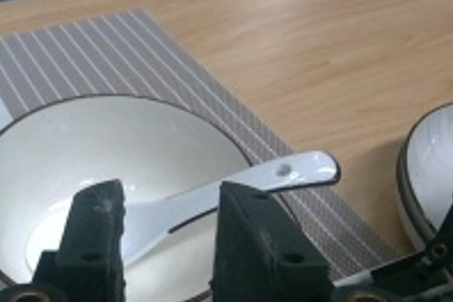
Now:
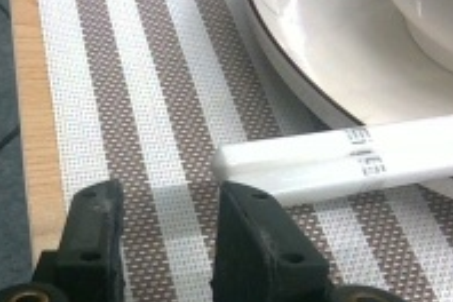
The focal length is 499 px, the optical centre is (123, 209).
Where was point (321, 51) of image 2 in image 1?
out of view
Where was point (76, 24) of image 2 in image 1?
out of view
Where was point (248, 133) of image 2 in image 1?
out of view
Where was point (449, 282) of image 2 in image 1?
out of view
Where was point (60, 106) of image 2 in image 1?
out of view
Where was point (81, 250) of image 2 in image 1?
on the gripper
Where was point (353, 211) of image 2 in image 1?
out of view
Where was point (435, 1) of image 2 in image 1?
out of view
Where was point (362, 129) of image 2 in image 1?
out of view
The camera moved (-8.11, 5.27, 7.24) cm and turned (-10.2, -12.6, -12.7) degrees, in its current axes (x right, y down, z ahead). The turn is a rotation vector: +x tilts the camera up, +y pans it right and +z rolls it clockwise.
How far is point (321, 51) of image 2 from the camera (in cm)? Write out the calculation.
In image 1: out of view, so can't triangulate
Depth by eye: about 16.9 cm
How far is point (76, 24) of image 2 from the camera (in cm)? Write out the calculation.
In image 1: out of view, so can't triangulate
Depth by eye: about 18.6 cm
